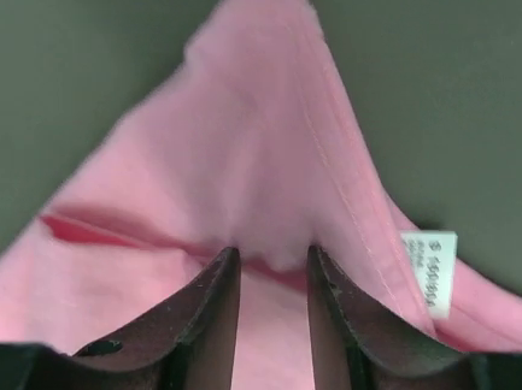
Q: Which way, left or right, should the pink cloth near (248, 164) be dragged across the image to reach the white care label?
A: Right
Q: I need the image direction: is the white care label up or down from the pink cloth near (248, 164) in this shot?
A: Down
